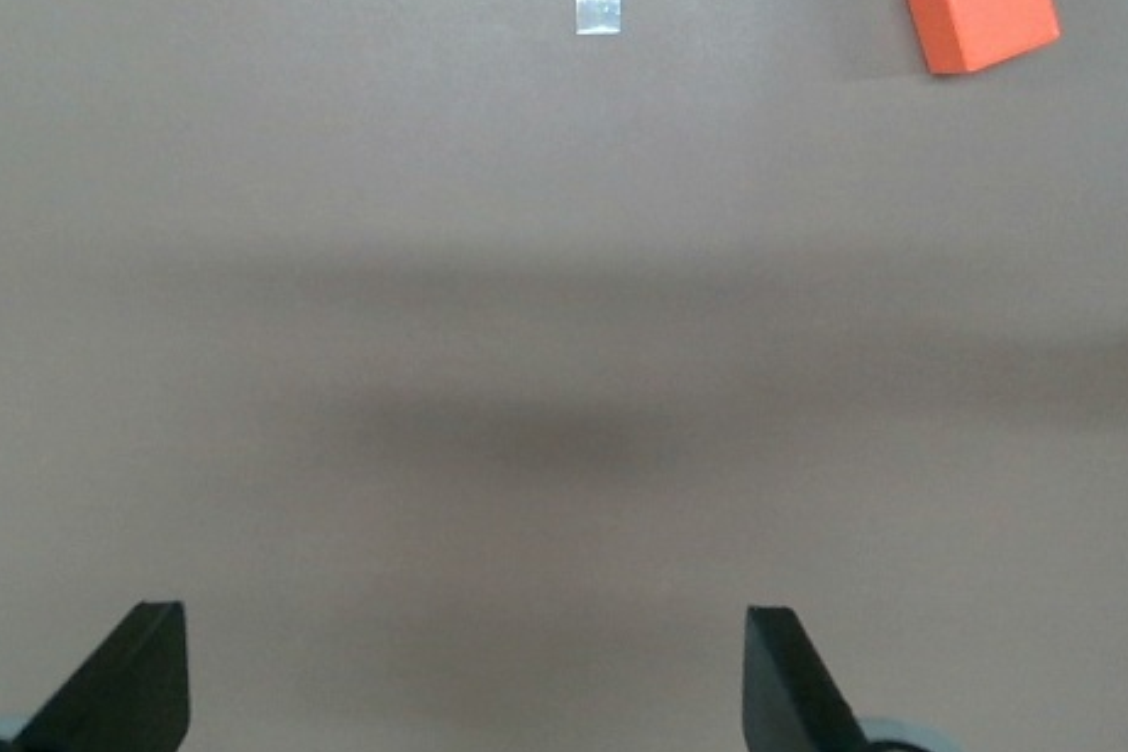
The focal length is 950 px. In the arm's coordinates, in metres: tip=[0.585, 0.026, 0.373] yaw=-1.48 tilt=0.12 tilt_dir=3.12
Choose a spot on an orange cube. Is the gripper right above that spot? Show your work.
Orange cube: at (985, 13)
Going straight down, the gripper lands at: (517, 242)
Offset right in the picture ≈ 0.237 m
Offset up in the picture ≈ 0.119 m
Picture right, in the arm's axes = (cos(yaw), sin(yaw)) = (cos(-1.48), sin(-1.48)) = (0.091, -0.996)
Picture up, in the arm's axes = (-sin(yaw), cos(yaw)) = (0.996, 0.091)
Move = offset right × picture right + offset up × picture up = 0.237 × (0.091, -0.996) + 0.119 × (0.996, 0.091) = (0.140, -0.225) m
Goal = tip + move = (0.585, 0.026) + (0.140, -0.225) = (0.725, -0.199) m
Length of the move = √(0.140² + (-0.225)²) = 0.265 m
Lined up (within 0.02 m)? 0.265 ≥ 0.02, so no
